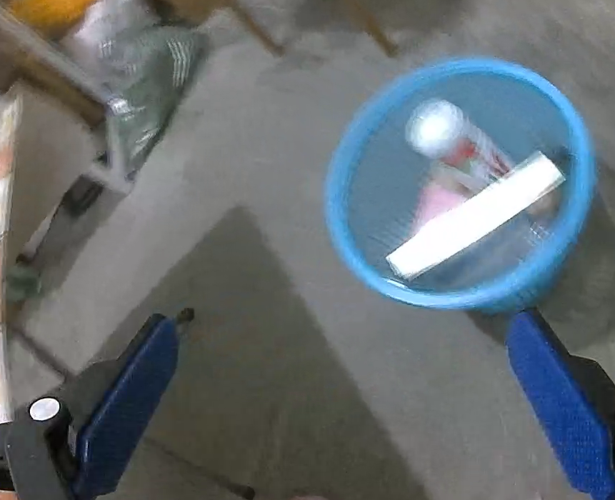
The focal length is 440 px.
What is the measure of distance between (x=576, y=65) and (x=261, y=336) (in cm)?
66.0

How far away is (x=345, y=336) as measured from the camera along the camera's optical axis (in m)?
0.622

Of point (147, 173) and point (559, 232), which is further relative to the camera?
point (147, 173)

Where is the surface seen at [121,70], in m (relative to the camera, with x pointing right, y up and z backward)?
(-0.565, 0.515, -1.144)

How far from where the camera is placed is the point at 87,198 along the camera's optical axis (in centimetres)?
136.7

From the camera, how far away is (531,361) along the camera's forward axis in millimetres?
94

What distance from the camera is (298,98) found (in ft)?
2.881

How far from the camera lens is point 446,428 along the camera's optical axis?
1.604 ft

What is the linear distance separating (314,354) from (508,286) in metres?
0.399

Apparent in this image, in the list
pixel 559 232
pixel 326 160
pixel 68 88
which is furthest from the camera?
pixel 68 88

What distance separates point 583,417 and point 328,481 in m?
0.567

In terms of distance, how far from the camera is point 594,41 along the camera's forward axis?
51.7cm

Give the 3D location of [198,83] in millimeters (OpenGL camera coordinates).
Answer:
(-325, 476, -1185)

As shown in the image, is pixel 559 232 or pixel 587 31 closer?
pixel 559 232

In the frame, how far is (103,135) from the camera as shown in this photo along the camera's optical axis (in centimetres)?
151.6

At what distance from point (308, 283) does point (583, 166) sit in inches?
18.62

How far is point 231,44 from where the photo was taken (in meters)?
1.168
